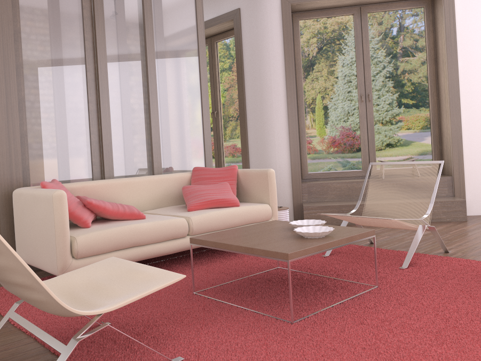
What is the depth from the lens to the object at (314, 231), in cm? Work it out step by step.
Edges: (293, 230), (333, 230)
Actual size parallel to the image plane: about 24.5 cm
Size in pixels = 333 - 293 = 40 px
Focal length: about 470 px
Depth = focal length * actual size / size in pixels = 470 * 24.5 / 40 = 287.9 cm
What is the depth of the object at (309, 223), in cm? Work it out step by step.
Edges: (290, 224), (325, 221)
Actual size parallel to the image plane: about 24.1 cm
Size in pixels = sqrt((325 - 290)^2 + (224 - 221)^2) = 35 px
Depth = focal length * actual size / size in pixels = 470 * 24.1 / 35 = 323.6 cm
